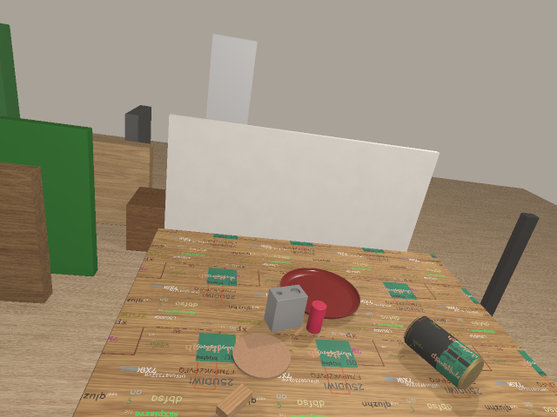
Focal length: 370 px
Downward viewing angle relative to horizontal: 23°
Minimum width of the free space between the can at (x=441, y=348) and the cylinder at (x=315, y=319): 15.4 cm
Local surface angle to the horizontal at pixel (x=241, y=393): 1°
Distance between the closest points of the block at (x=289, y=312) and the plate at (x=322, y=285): 0.6 cm
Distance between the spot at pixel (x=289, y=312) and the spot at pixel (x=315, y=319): 5.1 cm
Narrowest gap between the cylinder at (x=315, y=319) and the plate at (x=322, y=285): 0.8 cm
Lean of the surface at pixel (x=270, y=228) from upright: 0°
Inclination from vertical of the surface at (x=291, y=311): 0°
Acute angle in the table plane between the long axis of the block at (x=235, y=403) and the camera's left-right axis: 53°
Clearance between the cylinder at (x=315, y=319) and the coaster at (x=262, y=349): 6.5 cm
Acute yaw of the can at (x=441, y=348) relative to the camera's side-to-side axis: 57°
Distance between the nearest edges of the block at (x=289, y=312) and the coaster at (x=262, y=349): 1.2 cm
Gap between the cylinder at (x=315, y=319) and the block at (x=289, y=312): 0.9 cm
